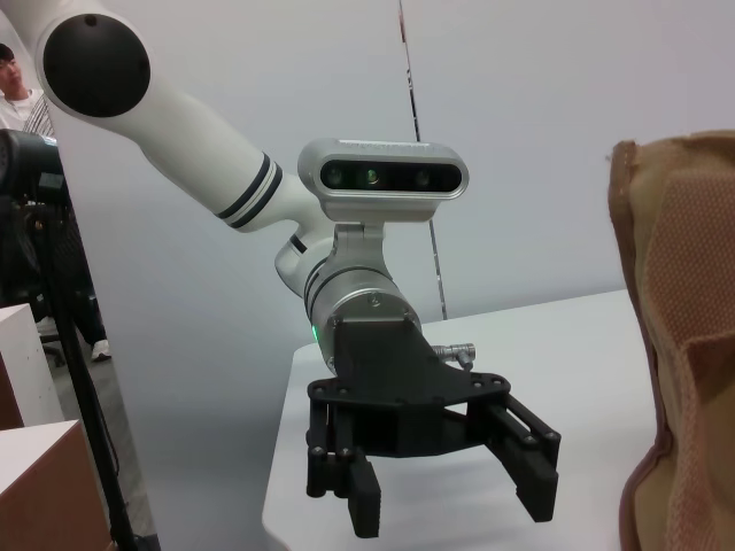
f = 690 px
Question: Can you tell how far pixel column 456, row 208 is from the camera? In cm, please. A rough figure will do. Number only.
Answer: 84

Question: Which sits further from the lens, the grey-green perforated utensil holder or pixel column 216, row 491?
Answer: No grey-green perforated utensil holder in this image

